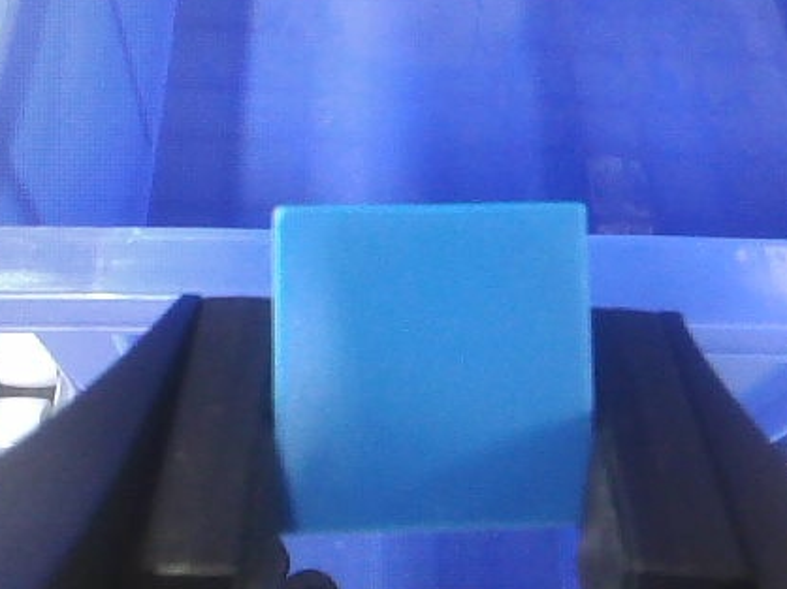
is the blue block thinner than 5 centimetres across
yes
